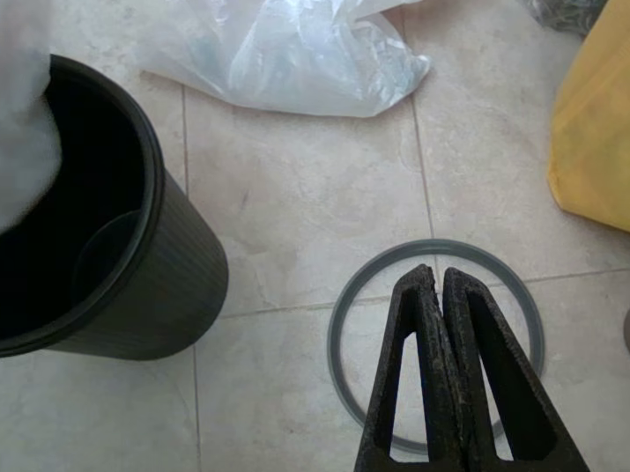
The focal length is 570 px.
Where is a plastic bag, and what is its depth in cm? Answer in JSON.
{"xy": [282, 49], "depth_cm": 66.7}
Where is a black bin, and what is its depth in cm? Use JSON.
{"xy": [106, 232], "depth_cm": 70.6}
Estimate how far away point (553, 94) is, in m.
0.739
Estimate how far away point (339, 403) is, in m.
0.664
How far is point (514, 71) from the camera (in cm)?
74.5
